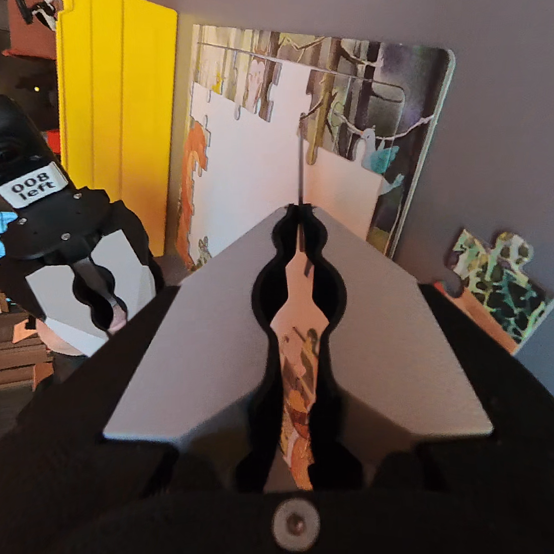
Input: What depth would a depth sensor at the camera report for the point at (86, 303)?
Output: I'd estimate 252 mm.
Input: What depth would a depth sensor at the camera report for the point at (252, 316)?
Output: I'd estimate 89 mm.
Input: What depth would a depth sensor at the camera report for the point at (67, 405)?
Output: I'd estimate 74 mm.
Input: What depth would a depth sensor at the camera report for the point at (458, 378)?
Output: I'd estimate 73 mm.
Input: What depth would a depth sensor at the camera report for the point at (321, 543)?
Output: I'd estimate 51 mm.
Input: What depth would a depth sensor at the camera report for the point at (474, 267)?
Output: I'd estimate 117 mm.
